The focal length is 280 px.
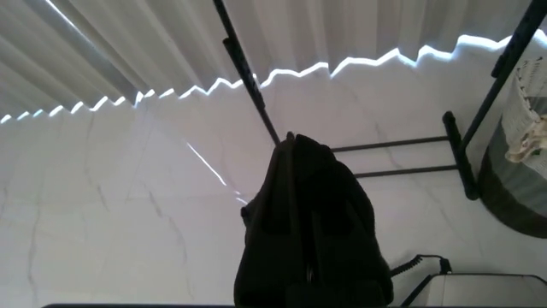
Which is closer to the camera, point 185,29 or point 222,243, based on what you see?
point 222,243

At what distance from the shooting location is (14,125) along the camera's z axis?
6.826ft

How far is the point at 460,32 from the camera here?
130.3 centimetres

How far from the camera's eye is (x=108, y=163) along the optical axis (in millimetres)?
1643

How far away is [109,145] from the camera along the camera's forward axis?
172.4 cm

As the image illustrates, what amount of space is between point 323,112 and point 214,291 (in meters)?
0.973

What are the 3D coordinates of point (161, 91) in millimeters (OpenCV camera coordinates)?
(-726, -423, 1812)

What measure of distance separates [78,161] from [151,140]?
1.678 ft

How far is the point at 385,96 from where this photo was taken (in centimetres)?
139.1

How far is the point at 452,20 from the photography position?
1254mm

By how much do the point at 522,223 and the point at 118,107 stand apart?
7.177ft

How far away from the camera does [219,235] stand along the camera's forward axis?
49.00 inches

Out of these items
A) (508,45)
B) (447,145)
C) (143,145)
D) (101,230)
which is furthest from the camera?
(143,145)

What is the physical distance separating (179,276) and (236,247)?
27.3cm

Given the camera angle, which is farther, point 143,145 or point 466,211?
point 143,145

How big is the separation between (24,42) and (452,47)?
2.311 metres

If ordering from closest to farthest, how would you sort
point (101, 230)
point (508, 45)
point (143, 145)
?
point (508, 45) → point (101, 230) → point (143, 145)

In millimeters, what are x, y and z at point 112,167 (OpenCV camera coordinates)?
(-939, 67, 1624)

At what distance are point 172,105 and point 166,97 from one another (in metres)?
0.098

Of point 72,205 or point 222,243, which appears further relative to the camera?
point 72,205

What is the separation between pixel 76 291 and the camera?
1.256 metres

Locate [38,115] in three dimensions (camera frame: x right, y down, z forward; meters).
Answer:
(-1.754, -0.301, 2.067)

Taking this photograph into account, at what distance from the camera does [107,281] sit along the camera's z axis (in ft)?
4.092
